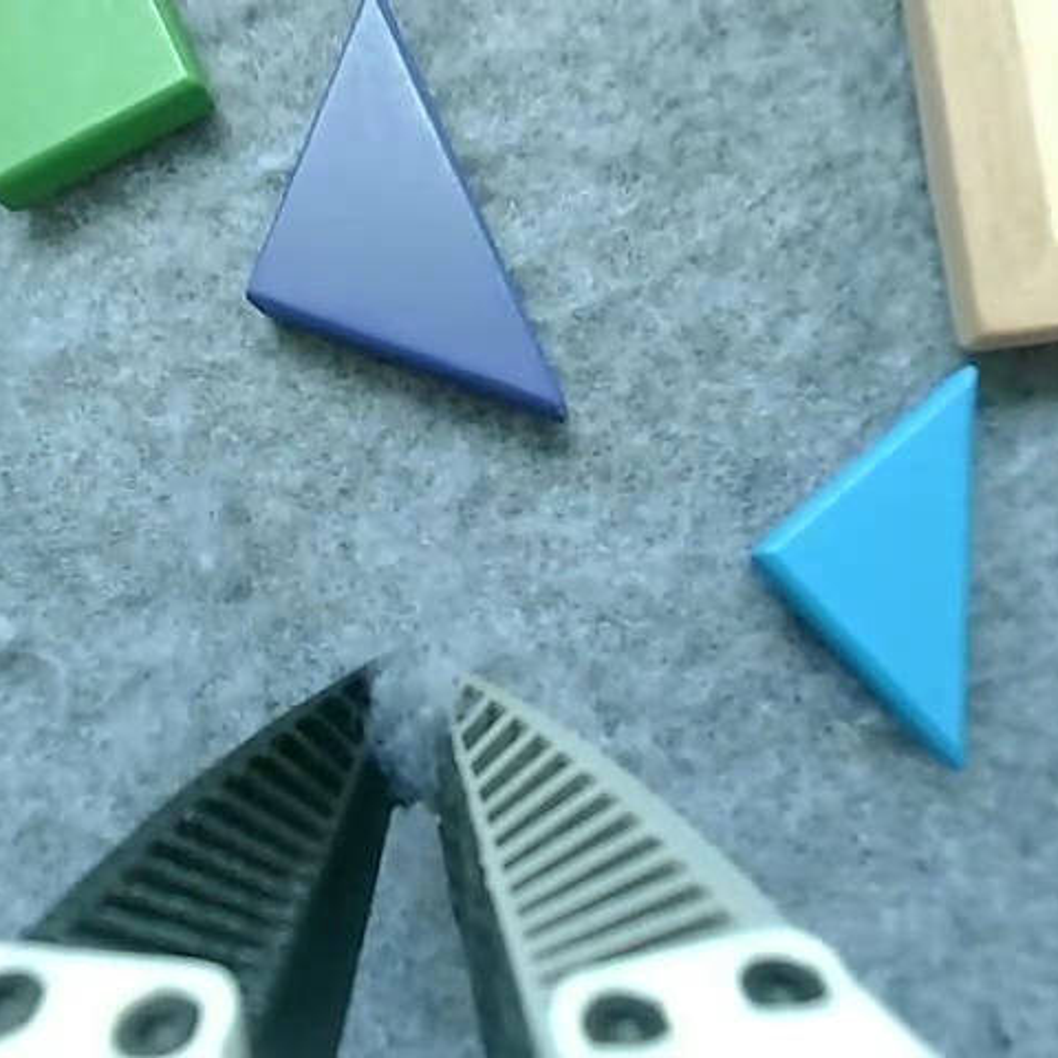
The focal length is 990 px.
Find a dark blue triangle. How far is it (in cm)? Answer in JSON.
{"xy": [397, 245], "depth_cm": 13.1}
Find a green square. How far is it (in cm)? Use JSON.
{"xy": [62, 91], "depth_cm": 14.2}
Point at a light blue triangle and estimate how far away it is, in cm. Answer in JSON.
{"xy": [893, 563], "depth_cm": 11.7}
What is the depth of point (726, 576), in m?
0.129
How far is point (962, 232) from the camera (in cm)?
12.0
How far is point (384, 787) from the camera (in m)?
0.122
